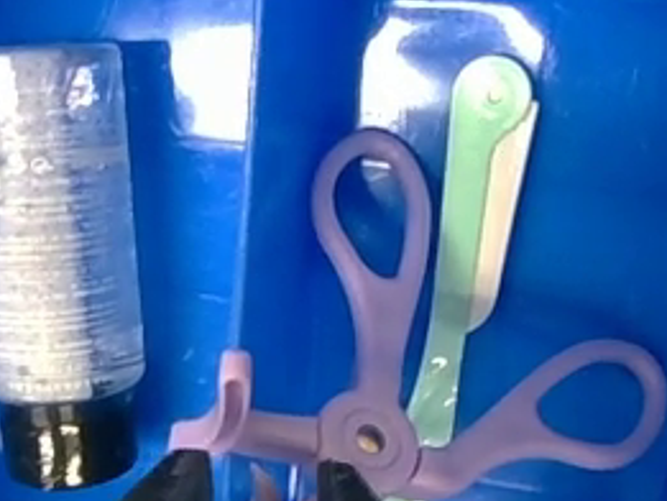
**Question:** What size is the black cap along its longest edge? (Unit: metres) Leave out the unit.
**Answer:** 0.027

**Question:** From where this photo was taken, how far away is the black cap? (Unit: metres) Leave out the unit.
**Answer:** 0.210

